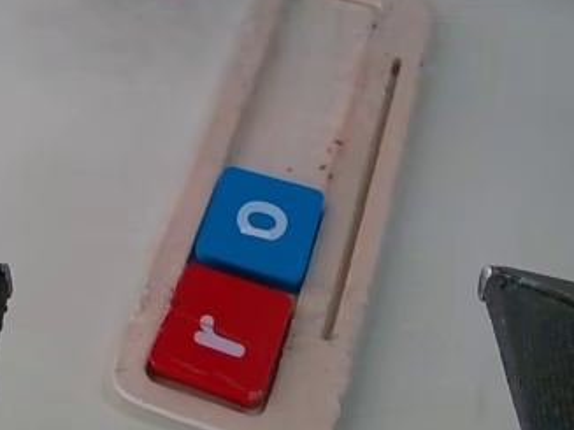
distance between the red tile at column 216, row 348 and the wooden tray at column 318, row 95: 3.8 inches
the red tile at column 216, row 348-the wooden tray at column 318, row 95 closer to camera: the red tile
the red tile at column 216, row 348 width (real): 1.2 inches
